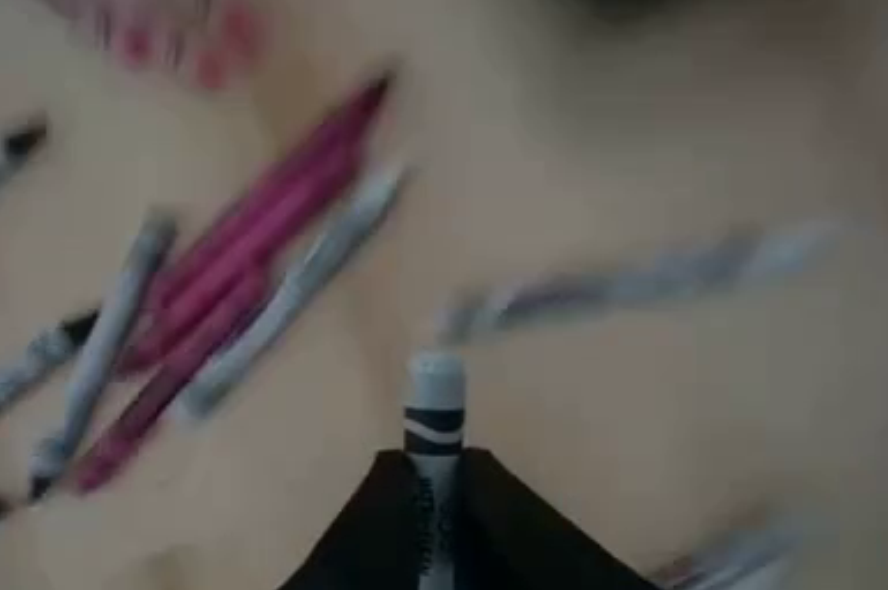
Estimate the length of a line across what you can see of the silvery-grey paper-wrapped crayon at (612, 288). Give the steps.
True size ~ 9.4 cm
Edge pixels: (438, 328), (831, 239)
Size in pixels = sqrt((831 - 438)**2 + (328 - 239)**2) = 403 px
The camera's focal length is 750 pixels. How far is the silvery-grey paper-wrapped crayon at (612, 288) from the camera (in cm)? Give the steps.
Depth = focal length * true size / size in pixels = 750 * 9.4 / 403 = 17.5 cm
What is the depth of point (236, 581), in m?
0.203
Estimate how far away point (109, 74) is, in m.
0.222
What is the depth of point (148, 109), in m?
0.218
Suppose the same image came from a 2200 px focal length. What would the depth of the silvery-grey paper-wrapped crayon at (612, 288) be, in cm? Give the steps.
Depth = focal length * true size / size in pixels = 2200 * 9.4 / 403 = 51.3 cm
